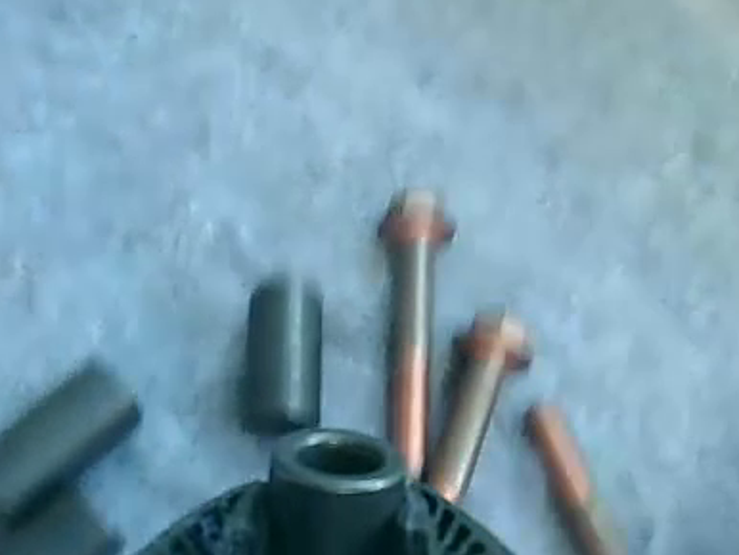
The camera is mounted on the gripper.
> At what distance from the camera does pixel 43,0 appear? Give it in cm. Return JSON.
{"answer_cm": 26.3}
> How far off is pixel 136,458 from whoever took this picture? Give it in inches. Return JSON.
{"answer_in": 7.5}
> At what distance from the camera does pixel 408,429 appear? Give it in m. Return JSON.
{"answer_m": 0.201}
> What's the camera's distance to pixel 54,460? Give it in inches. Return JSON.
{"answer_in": 6.9}
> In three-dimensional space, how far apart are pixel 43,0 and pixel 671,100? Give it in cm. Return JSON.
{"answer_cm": 20.1}
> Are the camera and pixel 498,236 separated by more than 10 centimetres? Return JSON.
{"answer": true}
